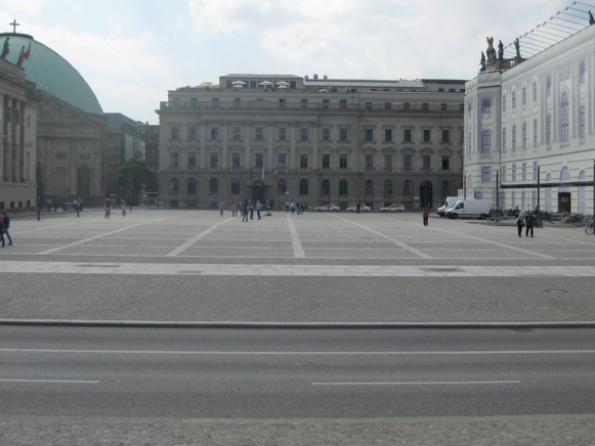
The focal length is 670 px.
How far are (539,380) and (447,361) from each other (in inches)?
86.8

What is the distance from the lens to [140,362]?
1300 centimetres

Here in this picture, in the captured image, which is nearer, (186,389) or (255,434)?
(255,434)

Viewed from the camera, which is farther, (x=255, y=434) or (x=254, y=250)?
(x=254, y=250)

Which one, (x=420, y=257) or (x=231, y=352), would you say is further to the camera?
(x=420, y=257)

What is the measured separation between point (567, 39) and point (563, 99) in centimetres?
619

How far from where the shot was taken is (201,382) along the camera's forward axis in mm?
11445

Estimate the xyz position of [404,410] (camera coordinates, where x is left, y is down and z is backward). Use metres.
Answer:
(-1.53, 2.69, -9.61)

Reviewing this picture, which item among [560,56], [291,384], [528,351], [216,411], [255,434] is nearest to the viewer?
[255,434]

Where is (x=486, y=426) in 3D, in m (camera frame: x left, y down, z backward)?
(-2.28, 2.45, -8.02)

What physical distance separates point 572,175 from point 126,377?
62.8 meters

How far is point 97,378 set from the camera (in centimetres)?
1151

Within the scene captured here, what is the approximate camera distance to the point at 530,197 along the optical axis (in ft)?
251

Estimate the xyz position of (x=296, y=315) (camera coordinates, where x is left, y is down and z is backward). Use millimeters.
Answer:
(16, 2540, -18499)

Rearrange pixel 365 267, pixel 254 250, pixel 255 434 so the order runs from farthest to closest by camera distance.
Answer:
pixel 254 250 > pixel 365 267 > pixel 255 434

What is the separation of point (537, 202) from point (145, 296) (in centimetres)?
6183

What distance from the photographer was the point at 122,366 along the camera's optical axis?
41.2 feet

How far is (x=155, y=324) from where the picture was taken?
17.2 m

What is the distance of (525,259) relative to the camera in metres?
31.2

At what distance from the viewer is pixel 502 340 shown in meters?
15.7

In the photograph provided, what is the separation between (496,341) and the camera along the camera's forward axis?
1553cm

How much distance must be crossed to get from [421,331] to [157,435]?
1044cm

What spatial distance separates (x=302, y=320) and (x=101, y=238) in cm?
2602
